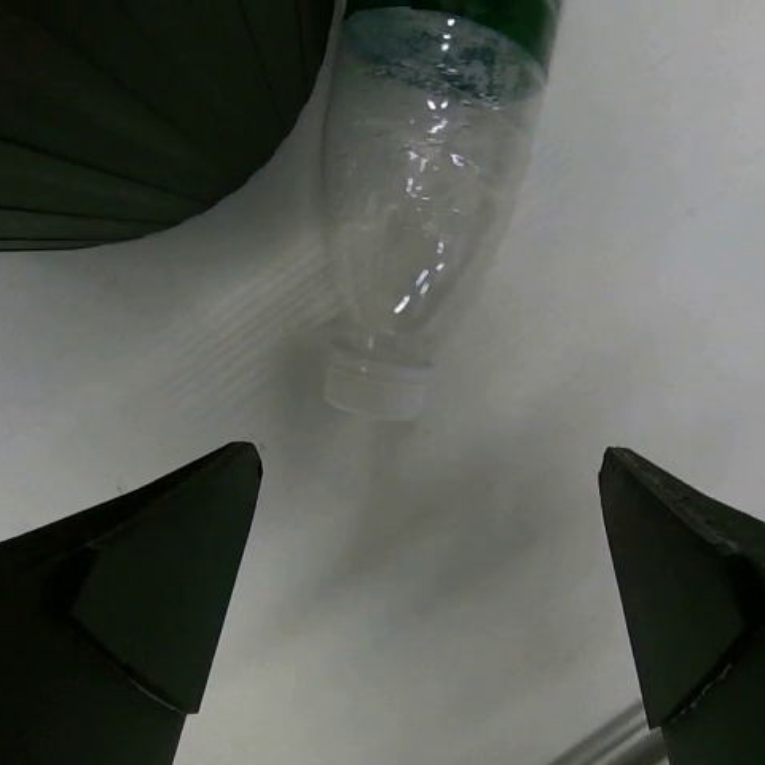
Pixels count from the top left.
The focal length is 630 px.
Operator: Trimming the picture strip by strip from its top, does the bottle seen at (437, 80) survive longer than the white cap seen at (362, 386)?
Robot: No.
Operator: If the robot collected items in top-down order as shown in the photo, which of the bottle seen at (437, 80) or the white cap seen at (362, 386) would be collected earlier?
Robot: The bottle.
